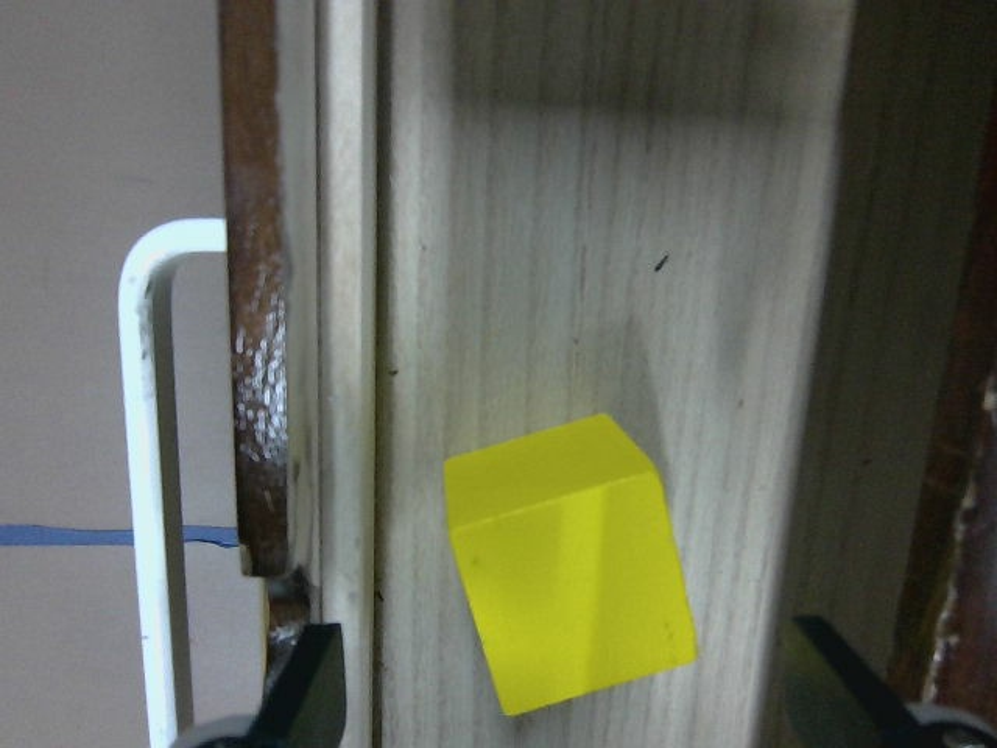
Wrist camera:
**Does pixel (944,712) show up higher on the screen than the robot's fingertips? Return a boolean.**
false

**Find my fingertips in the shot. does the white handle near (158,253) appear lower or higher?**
higher

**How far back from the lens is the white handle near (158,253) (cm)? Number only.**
15.7

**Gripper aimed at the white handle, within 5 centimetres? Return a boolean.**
false

